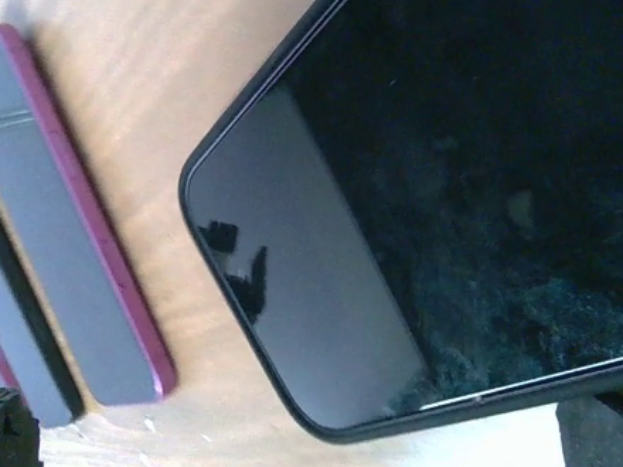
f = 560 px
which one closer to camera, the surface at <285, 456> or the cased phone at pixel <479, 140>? the cased phone at pixel <479, 140>
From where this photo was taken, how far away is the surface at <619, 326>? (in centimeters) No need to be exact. 7 centimeters
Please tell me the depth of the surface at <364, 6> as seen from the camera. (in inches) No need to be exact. 3 inches
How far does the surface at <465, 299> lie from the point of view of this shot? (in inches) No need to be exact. 4 inches
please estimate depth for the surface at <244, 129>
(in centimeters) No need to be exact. 11 centimeters
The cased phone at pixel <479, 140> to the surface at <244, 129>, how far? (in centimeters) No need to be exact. 5 centimeters
